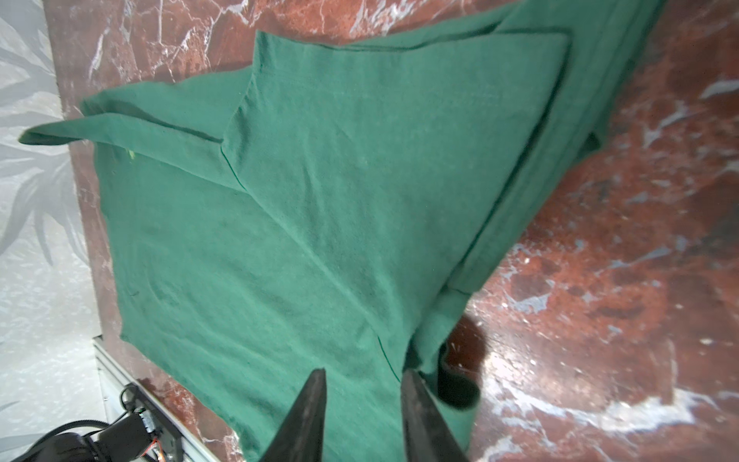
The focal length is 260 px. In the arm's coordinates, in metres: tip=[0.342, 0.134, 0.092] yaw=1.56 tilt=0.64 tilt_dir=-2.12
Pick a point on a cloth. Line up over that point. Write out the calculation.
Cloth: pixel (320, 200)
Spot straight below the gripper: (415, 315)
Offset right in the image: about -0.069 m
Offset up in the image: about 0.057 m
Image right, in the arm's axes = (cos(yaw), sin(yaw)) = (cos(1.56), sin(1.56)) = (0.011, 1.000)
Image up, in the arm's axes = (-sin(yaw), cos(yaw)) = (-1.000, 0.011)
Move = offset right * image right + offset up * image up = -0.069 * (0.011, 1.000) + 0.057 * (-1.000, 0.011) = (-0.058, -0.068) m
New position = tip + move = (0.342, 0.134) + (-0.058, -0.068) = (0.284, 0.066) m
Length of the move = sqrt((-0.058)^2 + (-0.068)^2) = 0.089 m
Lined up before the move (within 0.02 m)? 0.089 >= 0.02, so no
